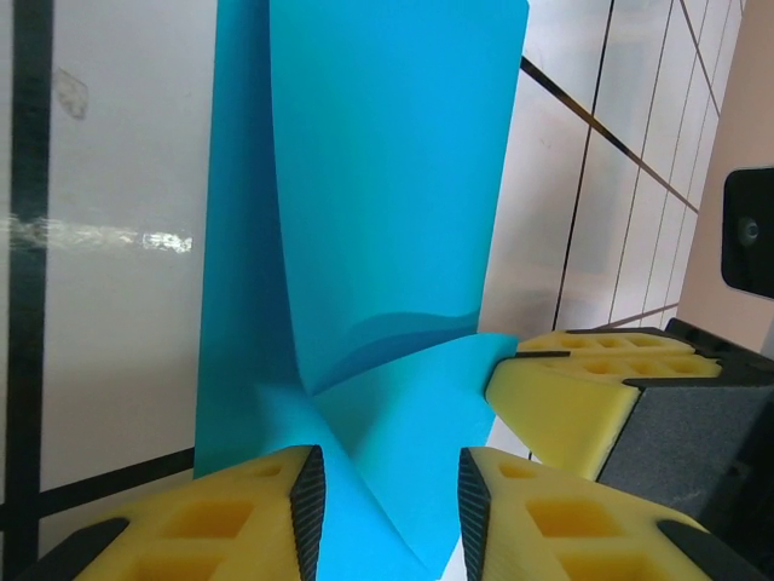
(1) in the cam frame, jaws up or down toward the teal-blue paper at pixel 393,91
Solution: up
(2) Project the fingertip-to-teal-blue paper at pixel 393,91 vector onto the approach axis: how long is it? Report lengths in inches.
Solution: ~1.7 in
